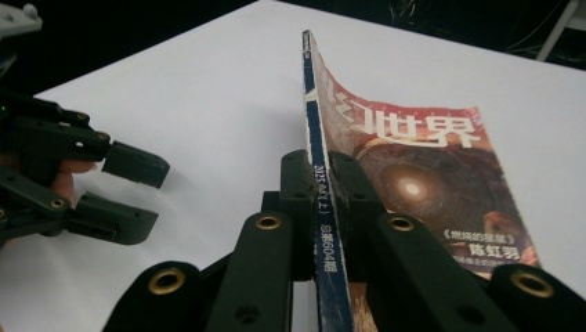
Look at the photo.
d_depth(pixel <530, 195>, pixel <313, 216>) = 133mm
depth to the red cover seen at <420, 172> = 228mm
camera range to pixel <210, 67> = 372mm
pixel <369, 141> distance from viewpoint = 253mm
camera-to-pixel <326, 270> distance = 73mm
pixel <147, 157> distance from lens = 209mm
